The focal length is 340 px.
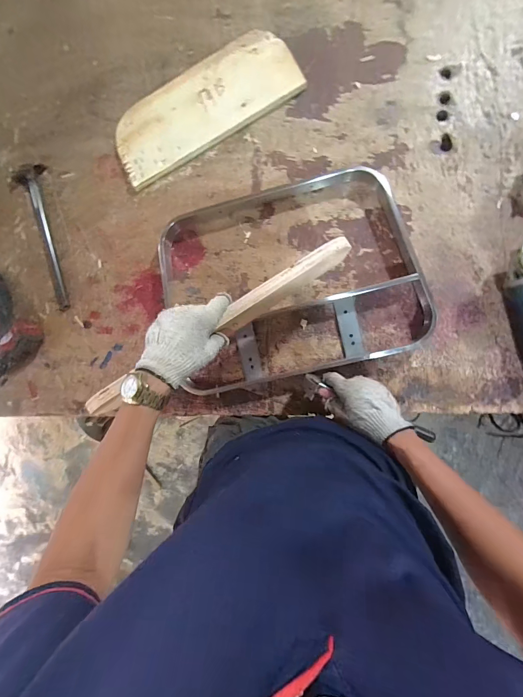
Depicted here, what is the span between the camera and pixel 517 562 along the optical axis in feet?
1.17

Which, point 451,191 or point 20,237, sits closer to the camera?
point 451,191

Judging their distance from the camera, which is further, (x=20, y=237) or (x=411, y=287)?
(x=20, y=237)

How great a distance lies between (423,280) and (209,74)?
541 mm

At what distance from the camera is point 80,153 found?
2.166 feet

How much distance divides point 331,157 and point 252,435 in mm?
519

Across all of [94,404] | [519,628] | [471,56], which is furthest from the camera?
[471,56]

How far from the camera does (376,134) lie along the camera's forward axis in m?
0.61

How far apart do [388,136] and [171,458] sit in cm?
130.4

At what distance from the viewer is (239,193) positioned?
2.103 feet

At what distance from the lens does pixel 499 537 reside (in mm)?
372

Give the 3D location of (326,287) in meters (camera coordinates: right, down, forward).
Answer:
(0.122, -0.114, 0.629)

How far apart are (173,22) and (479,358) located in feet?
2.78

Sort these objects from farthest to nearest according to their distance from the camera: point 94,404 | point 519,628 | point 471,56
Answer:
point 471,56 → point 94,404 → point 519,628

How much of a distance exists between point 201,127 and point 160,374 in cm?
50.5

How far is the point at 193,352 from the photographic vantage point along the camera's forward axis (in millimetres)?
421

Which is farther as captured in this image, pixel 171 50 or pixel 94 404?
pixel 171 50

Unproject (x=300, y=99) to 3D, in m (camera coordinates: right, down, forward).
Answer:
(0.072, -0.462, 0.624)

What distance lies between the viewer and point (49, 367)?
683 millimetres

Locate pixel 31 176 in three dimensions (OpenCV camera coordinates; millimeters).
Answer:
(-449, -335, 658)

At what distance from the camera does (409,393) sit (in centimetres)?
61.3

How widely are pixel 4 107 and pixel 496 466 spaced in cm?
175.6

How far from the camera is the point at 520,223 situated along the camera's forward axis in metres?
0.59
